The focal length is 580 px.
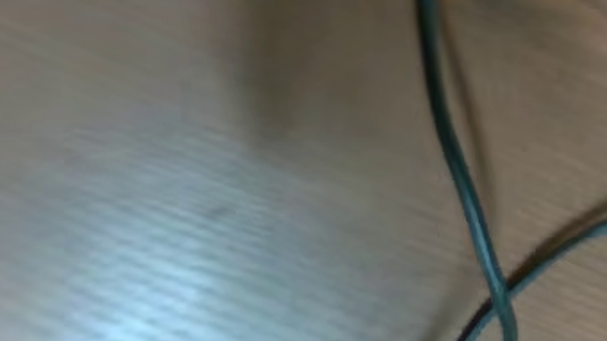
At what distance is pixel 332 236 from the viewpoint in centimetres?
23.1

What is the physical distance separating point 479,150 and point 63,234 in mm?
167

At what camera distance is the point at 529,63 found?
22.7 centimetres

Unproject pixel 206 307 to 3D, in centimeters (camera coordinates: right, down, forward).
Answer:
(-3.9, 5.6, 23.1)

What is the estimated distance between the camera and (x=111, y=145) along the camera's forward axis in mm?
223

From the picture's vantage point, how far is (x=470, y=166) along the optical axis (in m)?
0.23

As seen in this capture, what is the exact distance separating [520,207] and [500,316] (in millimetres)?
46

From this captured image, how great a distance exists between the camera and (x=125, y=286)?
22.9 centimetres

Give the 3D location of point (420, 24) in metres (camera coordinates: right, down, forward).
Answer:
(0.044, -0.055, 0.224)

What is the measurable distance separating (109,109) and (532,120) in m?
0.16

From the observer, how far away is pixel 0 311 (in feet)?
0.75

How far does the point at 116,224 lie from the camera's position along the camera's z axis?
0.742ft

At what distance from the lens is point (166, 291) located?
23.0 cm

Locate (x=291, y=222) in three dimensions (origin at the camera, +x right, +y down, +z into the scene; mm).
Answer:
(-5, 21, 229)

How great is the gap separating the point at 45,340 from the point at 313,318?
109 millimetres

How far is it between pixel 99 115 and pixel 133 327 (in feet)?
0.28

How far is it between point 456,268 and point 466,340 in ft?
0.10

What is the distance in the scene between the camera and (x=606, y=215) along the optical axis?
235mm
